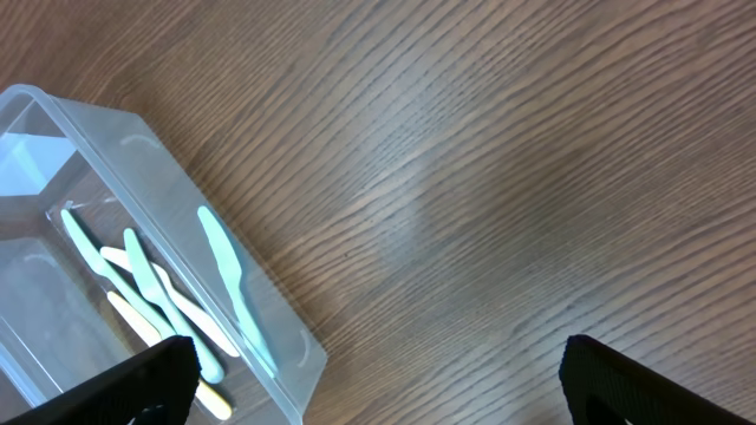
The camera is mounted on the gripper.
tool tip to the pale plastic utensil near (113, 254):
15 inches
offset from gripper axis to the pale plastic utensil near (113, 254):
left 10 inches and down 5 inches
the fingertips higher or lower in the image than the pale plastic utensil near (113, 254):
lower
